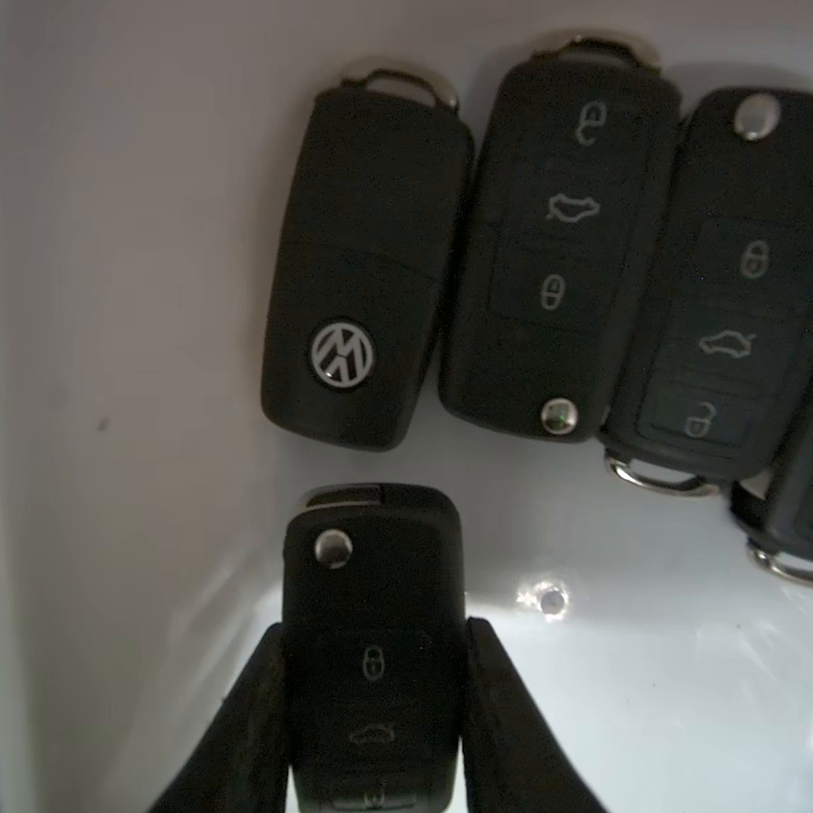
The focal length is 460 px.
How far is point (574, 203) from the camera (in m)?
0.080
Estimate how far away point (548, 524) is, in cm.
10.6
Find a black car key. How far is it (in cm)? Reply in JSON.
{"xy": [385, 158], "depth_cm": 8.3}
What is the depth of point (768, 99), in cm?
7.4
